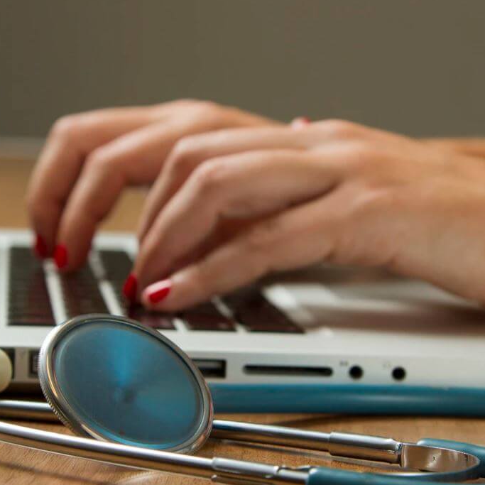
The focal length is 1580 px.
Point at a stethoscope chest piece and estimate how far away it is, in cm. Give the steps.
Pixel: (125, 384)
Opposite edges: (44, 346), (210, 427)
Size in pixels = √((210 − 44)² + (427 − 346)²) = 185 px
True size ≈ 4.4 cm
Distance from the camera = focal length × true size ÷ size in pixels = 1580 × 4.4 ÷ 185 = 37.6 cm
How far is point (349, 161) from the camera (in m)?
0.516
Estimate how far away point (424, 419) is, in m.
0.414
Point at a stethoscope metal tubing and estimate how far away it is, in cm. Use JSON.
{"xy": [263, 434], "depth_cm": 37.6}
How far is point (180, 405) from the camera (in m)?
0.374
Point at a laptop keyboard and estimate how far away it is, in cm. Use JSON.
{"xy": [95, 303], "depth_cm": 50.5}
